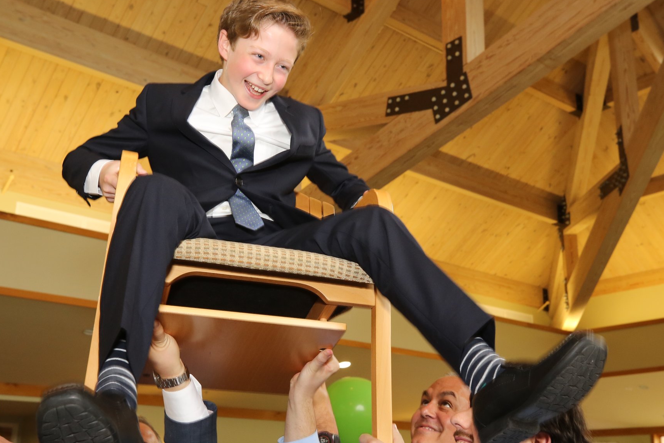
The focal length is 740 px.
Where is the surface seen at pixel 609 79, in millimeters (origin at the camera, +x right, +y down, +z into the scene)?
(2618, -1341, 6981)

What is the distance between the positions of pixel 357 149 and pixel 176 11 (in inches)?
68.3

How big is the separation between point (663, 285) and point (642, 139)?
4361 millimetres

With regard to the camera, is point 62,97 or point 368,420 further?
point 62,97

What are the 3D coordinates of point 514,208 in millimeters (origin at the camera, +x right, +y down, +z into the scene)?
(1901, -136, 7693)

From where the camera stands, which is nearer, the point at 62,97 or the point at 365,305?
the point at 365,305

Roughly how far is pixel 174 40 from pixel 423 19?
191 centimetres

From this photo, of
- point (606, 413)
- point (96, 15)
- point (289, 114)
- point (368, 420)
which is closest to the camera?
point (289, 114)

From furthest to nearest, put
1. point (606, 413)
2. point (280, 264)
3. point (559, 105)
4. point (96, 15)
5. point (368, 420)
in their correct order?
point (606, 413) > point (559, 105) > point (96, 15) > point (368, 420) > point (280, 264)

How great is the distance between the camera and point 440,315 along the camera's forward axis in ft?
4.43

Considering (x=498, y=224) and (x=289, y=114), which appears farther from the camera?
(x=498, y=224)

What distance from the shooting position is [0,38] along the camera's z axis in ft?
15.1

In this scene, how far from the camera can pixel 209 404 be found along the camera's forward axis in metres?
1.45

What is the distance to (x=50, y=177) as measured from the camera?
5.91 meters

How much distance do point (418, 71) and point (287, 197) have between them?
485 centimetres

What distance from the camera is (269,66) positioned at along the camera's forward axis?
5.15ft

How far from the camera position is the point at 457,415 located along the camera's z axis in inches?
69.0

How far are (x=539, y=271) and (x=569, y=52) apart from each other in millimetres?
5607

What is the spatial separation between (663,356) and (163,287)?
658cm

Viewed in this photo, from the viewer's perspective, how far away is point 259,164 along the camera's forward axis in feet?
5.35

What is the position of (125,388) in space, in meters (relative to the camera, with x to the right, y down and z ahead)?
(-0.32, 0.26, 1.17)

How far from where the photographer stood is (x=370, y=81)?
6.22 m

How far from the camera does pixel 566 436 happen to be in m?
1.30
